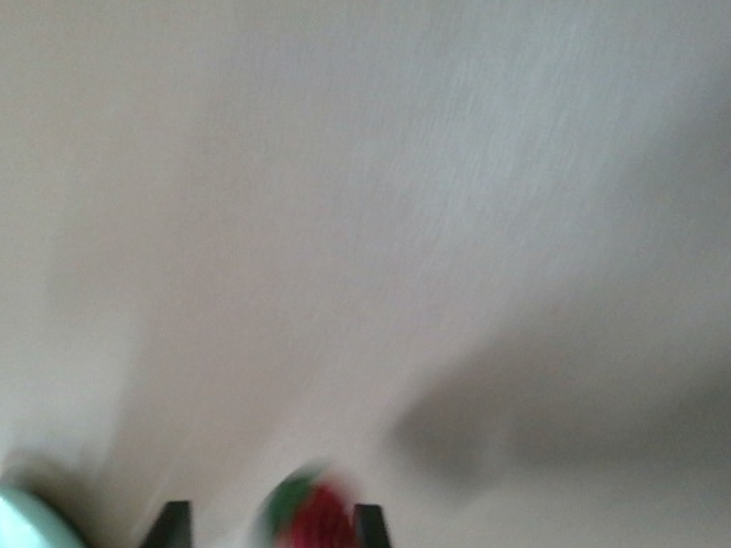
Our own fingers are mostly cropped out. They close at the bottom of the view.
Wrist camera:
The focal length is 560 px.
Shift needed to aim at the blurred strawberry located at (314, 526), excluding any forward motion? 1.1 centimeters right; 0.4 centimeters up
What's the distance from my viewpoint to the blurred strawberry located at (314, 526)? Approx. 15.9 centimeters
